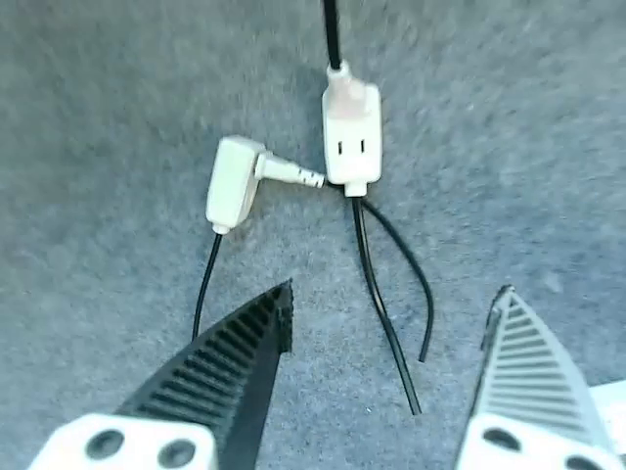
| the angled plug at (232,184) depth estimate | 252 mm |
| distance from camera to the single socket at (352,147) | 237 mm |
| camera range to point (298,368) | 296 mm |
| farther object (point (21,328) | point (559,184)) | point (21,328) |
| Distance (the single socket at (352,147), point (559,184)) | 113 mm |
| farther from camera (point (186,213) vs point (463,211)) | point (186,213) |
